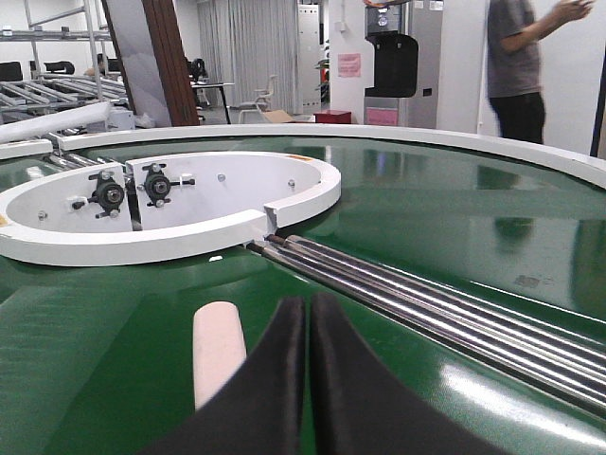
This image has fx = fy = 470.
### Report the depth value at point (205, 240). (in cm) Return JSON.
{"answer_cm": 63.8}

### Is point (66, 230) farther from the camera than point (255, 276), or is it the other way around? Return JSON.
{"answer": "point (66, 230)"}

### Is point (562, 393) or is point (440, 298) the farther one from the camera? Return JSON.
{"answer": "point (440, 298)"}

### How far is point (557, 388) from me, looking through this camera? (in cm) Return JSON.
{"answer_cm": 37.6}

